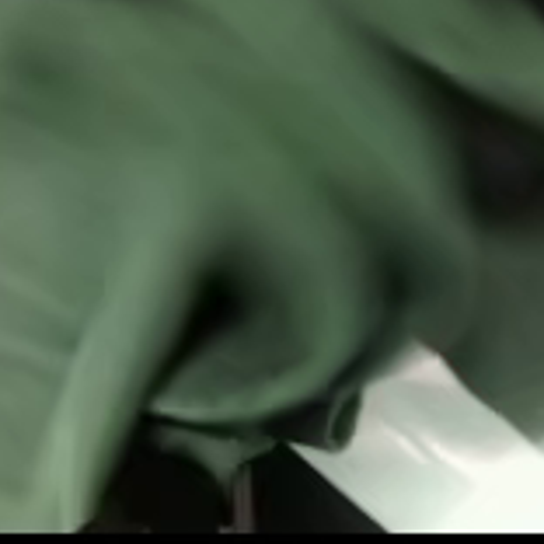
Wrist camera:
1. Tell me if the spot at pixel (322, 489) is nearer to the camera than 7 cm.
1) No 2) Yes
1)
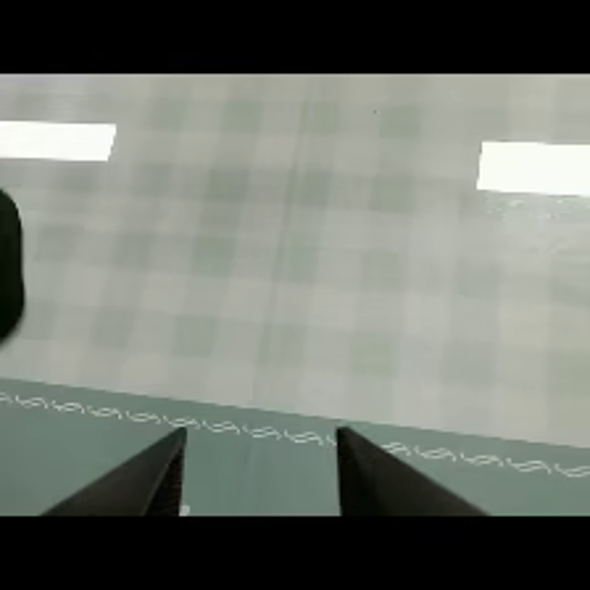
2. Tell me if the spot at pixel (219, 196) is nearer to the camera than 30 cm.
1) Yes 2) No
2)
